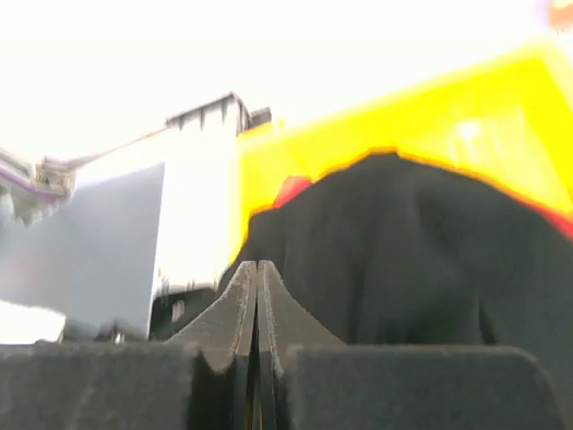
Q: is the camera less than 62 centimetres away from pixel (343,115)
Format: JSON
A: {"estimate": true}
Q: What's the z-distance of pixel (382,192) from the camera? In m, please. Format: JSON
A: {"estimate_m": 0.235}
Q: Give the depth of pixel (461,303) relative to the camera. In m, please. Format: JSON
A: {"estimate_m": 0.178}
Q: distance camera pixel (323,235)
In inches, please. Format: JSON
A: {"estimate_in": 9.2}
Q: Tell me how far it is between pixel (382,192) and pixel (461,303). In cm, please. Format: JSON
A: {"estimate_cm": 7.7}
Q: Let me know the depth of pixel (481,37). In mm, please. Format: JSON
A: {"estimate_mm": 423}
